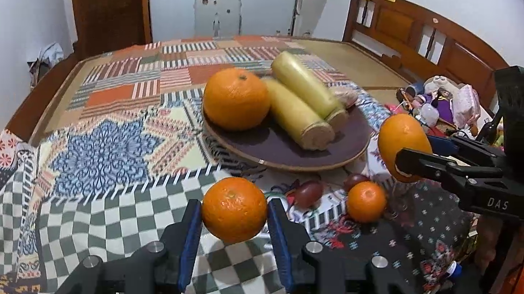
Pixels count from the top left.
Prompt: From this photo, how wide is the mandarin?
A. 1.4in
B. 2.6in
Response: A

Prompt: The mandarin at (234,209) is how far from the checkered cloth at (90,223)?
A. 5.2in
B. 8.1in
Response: A

